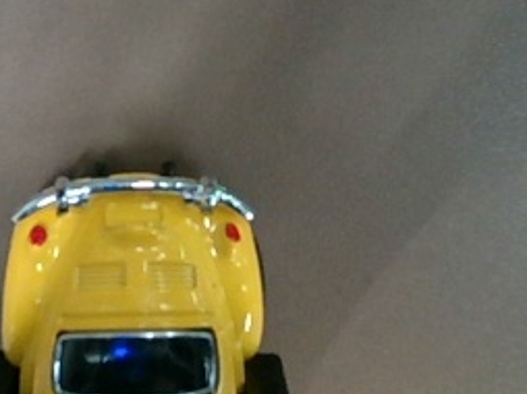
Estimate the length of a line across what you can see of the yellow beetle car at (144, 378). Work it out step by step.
Real size ≈ 3.6 cm
Opposite edges: (19, 378), (243, 378)
Size in pixels = 243 − 19 = 224 px
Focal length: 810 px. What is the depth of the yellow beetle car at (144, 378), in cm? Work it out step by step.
Depth = focal length × real size / size in pixels = 810 × 3.6 / 224 = 13.0 cm
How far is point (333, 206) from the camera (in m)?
0.16
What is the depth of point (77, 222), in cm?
13.3
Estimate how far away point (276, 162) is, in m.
0.15
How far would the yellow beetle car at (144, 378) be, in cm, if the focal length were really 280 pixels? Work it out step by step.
Depth = focal length × real size / size in pixels = 280 × 3.6 / 224 = 4.5 cm
